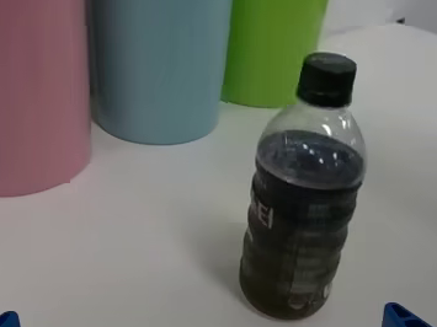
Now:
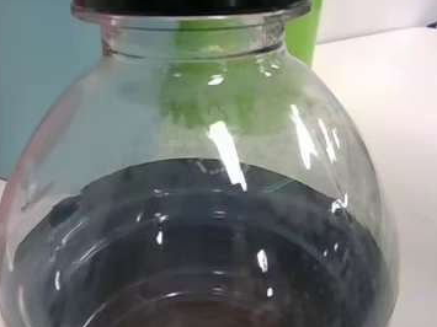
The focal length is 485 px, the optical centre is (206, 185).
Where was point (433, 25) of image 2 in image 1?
[401, 20]
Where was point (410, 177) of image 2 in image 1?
[378, 143]
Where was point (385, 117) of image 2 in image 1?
[363, 103]
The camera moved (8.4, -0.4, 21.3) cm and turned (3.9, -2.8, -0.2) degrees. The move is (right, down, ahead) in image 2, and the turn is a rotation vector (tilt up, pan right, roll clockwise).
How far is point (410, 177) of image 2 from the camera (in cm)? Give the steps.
Same point in image 1: (378, 143)
Lens distortion: small
Corrected for the turn = (378, 143) rotated by (-3.9, 2.8, 0.2) degrees = (405, 176)
Shift in x = 405 - 410 = -5 px, too small to triangulate
Estimated depth ~ 35.3 cm
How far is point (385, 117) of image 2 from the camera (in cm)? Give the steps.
Same point in image 1: (363, 103)
Lens distortion: small
Corrected for the turn = (363, 103) rotated by (-3.9, 2.8, 0.2) degrees = (388, 136)
Shift in y = 136 - 117 = 19 px
Pixels from centre = 136 - 185 = -49 px
Depth = (focal length * move down - pixels from centre * move ahead) / shift = (485 * (-0.4) - (-49) * 21.3) / 19 = (-194 - (-1043.7)) / 19 = 849.7 / 19 = 44.7 cm
